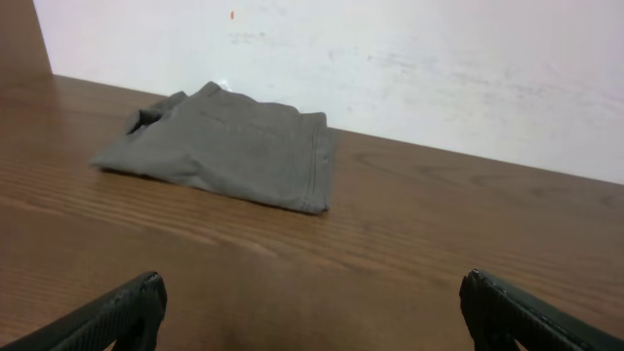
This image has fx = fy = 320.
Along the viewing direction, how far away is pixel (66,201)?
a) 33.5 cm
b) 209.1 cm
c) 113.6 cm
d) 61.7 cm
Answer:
a) 33.5 cm
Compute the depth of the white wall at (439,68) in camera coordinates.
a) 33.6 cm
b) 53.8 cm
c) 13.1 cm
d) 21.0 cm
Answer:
b) 53.8 cm
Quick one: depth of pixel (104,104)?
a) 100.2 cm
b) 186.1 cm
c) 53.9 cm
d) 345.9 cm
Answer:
c) 53.9 cm
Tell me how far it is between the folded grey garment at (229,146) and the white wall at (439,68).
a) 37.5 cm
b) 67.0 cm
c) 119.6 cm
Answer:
a) 37.5 cm
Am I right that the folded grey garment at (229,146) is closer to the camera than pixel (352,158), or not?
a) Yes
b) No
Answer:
a) Yes
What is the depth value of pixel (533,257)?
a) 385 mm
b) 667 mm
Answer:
a) 385 mm
